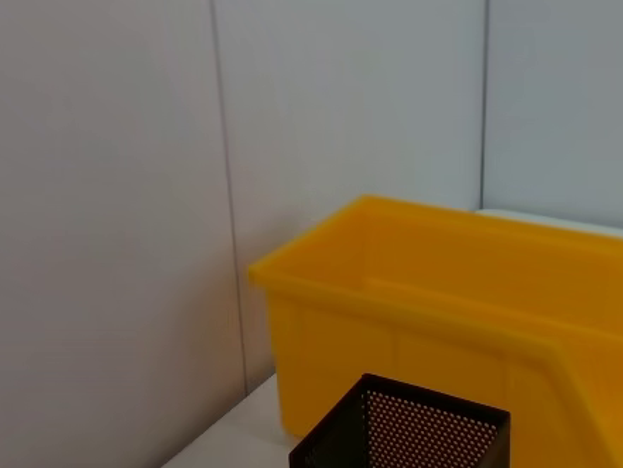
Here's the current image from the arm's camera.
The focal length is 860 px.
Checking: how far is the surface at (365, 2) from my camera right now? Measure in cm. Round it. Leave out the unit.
65
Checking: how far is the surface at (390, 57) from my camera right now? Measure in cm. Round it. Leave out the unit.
70
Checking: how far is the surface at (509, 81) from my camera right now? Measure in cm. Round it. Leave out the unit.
86
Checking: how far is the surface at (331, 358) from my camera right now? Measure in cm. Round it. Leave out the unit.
49
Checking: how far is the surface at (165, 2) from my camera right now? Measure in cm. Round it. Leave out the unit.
48
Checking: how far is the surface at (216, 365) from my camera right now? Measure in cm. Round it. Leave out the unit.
58
